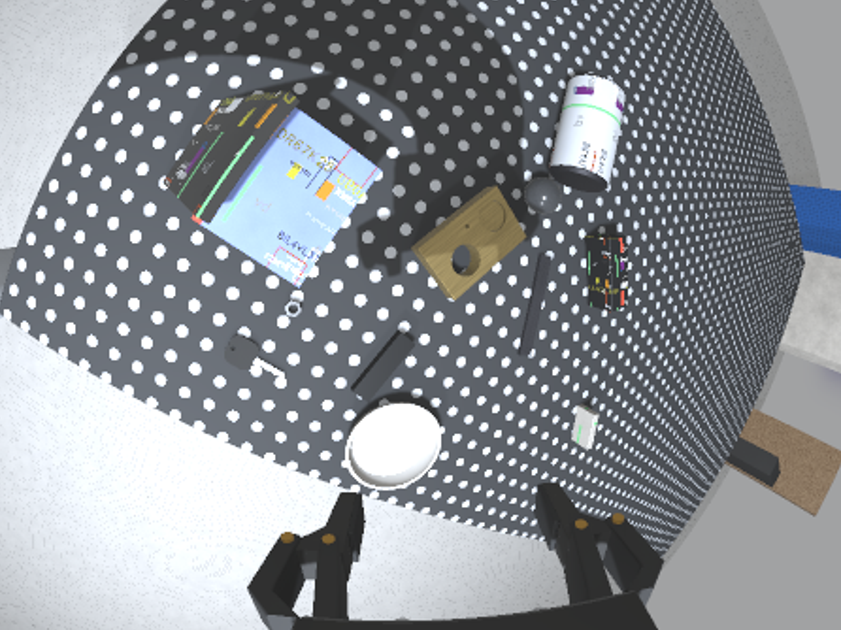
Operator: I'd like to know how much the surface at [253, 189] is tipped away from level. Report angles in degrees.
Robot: 0°.
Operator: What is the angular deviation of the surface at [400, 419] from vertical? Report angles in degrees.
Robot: 90°.
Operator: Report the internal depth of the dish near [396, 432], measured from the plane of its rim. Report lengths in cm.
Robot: 1.3 cm.
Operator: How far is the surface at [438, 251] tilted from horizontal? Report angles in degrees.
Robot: 1°.
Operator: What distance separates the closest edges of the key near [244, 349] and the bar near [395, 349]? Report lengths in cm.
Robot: 6.4 cm.
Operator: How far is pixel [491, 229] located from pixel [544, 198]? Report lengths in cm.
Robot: 6.2 cm.
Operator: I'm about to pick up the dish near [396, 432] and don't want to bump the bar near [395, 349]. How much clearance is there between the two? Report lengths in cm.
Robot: 0.8 cm.
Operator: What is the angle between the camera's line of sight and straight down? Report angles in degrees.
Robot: 25°.
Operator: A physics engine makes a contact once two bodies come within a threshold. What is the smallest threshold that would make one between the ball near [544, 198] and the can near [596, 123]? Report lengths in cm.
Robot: 0.8 cm.
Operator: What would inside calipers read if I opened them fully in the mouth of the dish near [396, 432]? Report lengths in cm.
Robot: 9.7 cm.
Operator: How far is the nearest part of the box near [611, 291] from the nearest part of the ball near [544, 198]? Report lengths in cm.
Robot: 7.2 cm.
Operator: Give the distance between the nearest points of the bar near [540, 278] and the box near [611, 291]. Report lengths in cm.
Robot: 5.8 cm.
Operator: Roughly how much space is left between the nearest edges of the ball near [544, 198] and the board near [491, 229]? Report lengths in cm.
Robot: 2.3 cm.
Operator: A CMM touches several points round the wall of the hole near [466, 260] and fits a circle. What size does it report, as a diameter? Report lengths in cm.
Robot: 3.1 cm.
